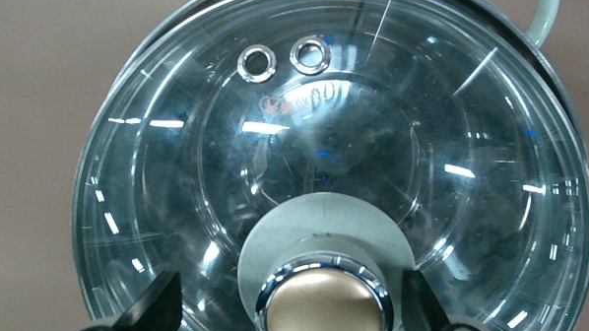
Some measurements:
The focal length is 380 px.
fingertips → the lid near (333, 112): 0.075 metres
